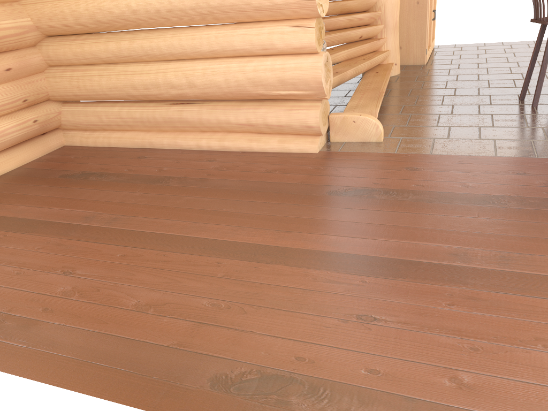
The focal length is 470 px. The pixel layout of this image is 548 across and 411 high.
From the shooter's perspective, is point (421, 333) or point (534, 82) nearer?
point (421, 333)

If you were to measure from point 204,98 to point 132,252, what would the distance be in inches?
84.4

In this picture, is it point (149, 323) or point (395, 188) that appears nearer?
point (149, 323)

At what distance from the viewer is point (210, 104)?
477 cm

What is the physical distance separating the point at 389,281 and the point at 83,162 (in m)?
3.57

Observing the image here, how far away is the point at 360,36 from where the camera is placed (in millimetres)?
6675

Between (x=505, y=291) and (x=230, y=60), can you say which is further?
(x=230, y=60)

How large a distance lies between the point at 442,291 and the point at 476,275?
0.24 meters

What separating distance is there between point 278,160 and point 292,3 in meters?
1.34

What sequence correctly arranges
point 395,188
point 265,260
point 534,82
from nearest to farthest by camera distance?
point 265,260, point 395,188, point 534,82

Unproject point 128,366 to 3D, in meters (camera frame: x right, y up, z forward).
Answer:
(-0.66, -0.73, 2.15)

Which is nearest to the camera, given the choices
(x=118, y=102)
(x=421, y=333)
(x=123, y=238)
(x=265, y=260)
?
(x=421, y=333)

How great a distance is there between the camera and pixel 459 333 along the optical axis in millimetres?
2137

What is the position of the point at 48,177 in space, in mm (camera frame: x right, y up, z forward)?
(-2166, 270, 4567)

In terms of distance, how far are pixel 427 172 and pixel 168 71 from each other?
265cm

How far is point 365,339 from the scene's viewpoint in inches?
85.0

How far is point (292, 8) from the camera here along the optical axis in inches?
156

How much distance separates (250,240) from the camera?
3086 mm

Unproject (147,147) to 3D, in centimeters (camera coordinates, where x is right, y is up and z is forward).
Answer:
(-136, 62, 510)

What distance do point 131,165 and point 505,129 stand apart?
3613 millimetres

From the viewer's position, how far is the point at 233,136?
4.73 meters

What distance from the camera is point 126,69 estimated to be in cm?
487

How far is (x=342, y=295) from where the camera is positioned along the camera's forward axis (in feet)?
8.09
